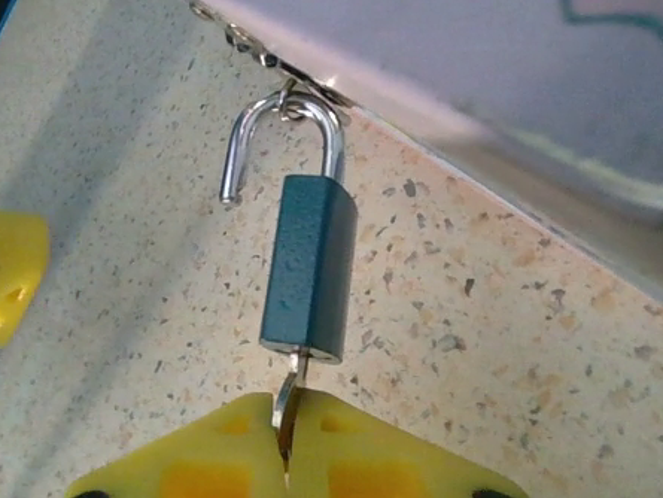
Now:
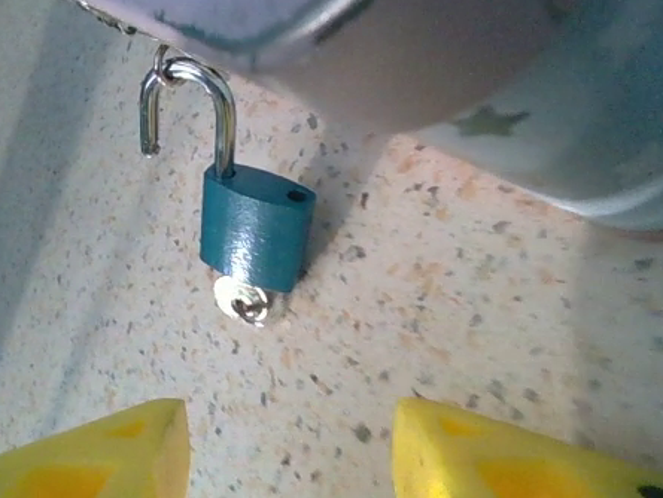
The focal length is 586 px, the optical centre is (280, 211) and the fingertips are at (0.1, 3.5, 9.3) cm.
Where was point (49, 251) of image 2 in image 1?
[70, 262]
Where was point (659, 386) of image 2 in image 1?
out of view
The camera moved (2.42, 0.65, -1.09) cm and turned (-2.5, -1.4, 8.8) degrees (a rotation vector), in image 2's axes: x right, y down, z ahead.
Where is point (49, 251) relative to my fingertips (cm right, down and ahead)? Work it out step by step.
In image 1: (70, 262)
Lens distortion: small
Without the rotation = (70, 262) rotated by (2.5, 1.4, -8.8) degrees = (95, 266)
Parallax in x = 95 - 49 = 46 px
Pixels from centre = 95 - 280 = -185 px
Depth = (focal length × move right - pixels from centre × move ahead) / parallax = (586 × 2.42 - (-185) × (-1.09)) / 46 = (1418.12 - 201.65) / 46 = 1216.47 / 46 = 26.4 cm
Right of the camera = (x - centre x) × depth / focal length = (49 - 280) × 26.4 / 586 = -10.4 cm
Down from the camera = (y - centre y) × depth / focal length = (251 - 211) × 26.4 / 586 = 1.8 cm
Offset = (right, down, depth) - fingertips = (-10.4, 1.8, 26.4) - (0.1, 3.5, 9.3) = (-10.5, -1.7, 17.1) cm
Would closing now pinch that exact spot? no
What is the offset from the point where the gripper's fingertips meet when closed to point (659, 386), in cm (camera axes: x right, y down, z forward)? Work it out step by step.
In image 1: out of view, so can't triangulate
Estimated depth ≈ 8.0 cm
Right of the camera = (x - centre x) × depth / focal length = (659 - 280) × 8.0 / 586 = 5.2 cm
Down from the camera = (y - centre y) × depth / focal length = (386 - 211) × 8.0 / 586 = 2.4 cm
Offset = (right, down, depth) - fingertips = (5.2, 2.4, 8.0) - (0.1, 3.5, 9.3) = (5.1, -1.1, -1.3) cm
Would closing now pinch that exact spot? no
